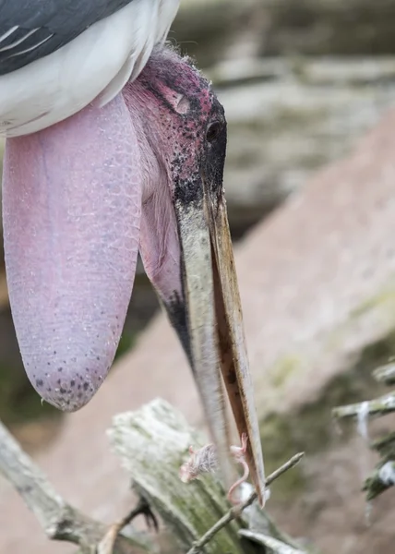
The weathered log seen at x=176, y=499 is how far from the dead twig seen at x=242, y=506? I need it in m. Reply in plain English. -> It's about 0.11 meters.
